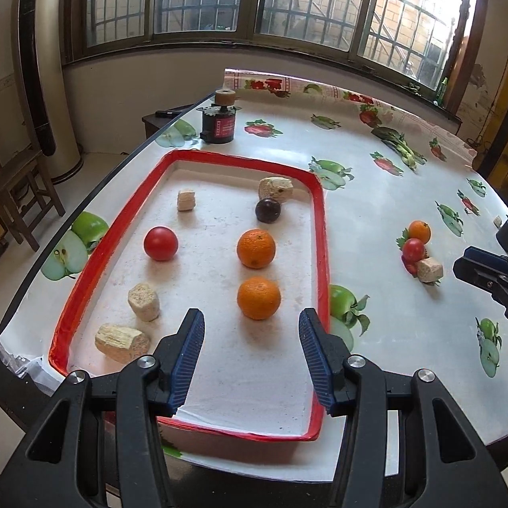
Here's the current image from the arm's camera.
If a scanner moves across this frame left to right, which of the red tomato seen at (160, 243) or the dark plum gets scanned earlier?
The red tomato
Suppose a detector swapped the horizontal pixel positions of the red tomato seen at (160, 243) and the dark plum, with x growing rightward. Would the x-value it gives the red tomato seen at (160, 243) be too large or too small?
Too large
